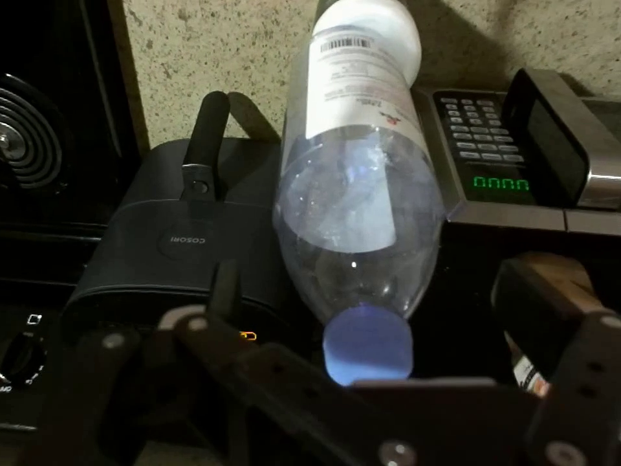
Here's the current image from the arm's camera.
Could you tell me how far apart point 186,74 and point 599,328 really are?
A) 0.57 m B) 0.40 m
A
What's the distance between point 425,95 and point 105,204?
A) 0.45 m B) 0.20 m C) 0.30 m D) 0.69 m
A
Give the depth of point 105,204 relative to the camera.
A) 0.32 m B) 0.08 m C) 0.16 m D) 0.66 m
D
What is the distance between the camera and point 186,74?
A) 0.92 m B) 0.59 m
B
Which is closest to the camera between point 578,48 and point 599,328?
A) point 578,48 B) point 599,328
B
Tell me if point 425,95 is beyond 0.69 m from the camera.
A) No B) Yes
A
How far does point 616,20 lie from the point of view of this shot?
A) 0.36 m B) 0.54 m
B
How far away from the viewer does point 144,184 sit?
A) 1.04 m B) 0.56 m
B
